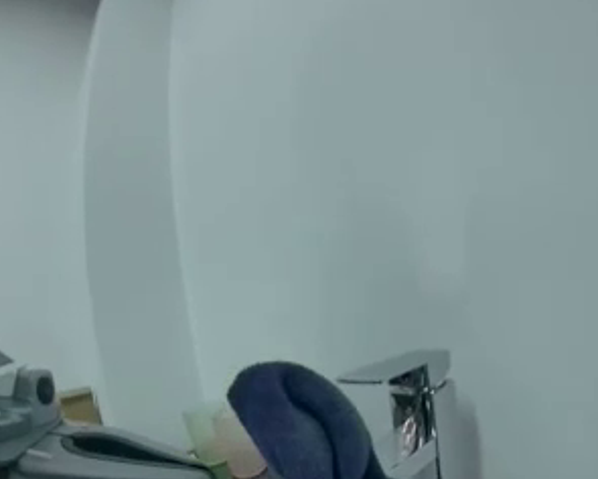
hey which is further back, pixel column 451, row 321 or the bunched dark-blue cloth near column 294, row 425 Answer: Pixel column 451, row 321.
Based on this photo, what's the distance between pixel column 451, row 321 and the bunched dark-blue cloth near column 294, row 425? (in centimeters) Answer: 21.7 centimetres.
Work out how far pixel column 303, row 301 is from the camera's viewpoint. (in centimeters) Answer: 39.6 centimetres.
